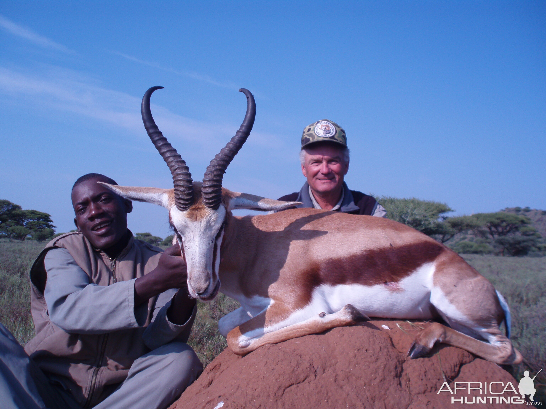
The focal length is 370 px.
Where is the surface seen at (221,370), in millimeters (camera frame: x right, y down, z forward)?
(-513, 1650, 3658)

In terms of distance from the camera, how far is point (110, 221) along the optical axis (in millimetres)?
4180

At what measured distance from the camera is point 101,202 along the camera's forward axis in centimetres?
422

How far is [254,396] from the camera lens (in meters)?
2.85

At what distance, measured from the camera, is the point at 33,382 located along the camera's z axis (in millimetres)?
3283

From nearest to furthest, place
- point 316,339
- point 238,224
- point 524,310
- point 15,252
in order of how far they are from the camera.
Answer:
point 316,339 → point 238,224 → point 524,310 → point 15,252

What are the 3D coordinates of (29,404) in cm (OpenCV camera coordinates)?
(-209, 172, 316)

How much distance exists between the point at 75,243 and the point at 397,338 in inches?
139

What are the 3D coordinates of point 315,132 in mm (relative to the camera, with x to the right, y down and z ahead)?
(680, -1149, 5863)

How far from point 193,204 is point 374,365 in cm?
217

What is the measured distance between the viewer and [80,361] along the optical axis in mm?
3773

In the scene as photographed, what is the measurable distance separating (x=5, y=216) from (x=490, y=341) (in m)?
30.2

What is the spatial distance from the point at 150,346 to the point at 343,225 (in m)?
2.50

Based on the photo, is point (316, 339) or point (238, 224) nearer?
point (316, 339)

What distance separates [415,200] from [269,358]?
898 inches

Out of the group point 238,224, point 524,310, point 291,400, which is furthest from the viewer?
point 524,310

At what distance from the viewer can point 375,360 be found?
10.0 feet

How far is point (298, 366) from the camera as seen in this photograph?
119 inches

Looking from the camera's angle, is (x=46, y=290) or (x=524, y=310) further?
(x=524, y=310)

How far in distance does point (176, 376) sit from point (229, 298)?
19.5 ft

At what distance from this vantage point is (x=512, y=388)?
307 cm

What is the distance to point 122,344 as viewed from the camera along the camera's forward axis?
390 cm

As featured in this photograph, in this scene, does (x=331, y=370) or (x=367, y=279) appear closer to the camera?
(x=331, y=370)
